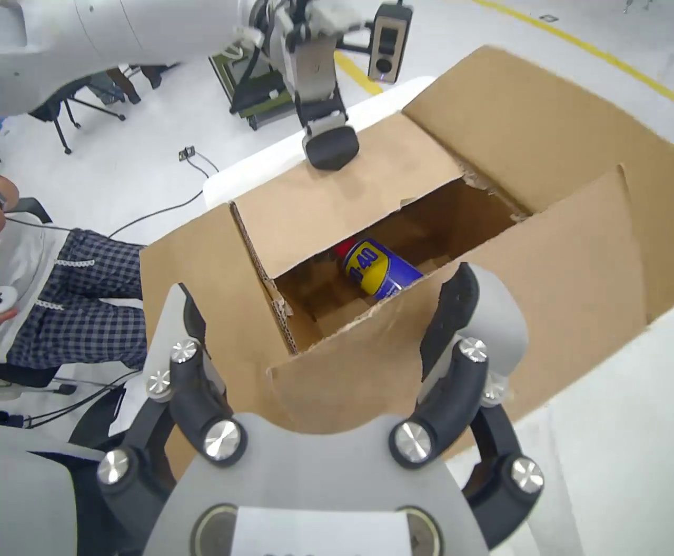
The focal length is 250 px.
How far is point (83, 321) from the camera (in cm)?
58.9
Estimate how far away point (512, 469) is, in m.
0.059
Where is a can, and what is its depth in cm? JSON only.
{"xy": [376, 268], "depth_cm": 31.0}
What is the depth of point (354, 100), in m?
1.546
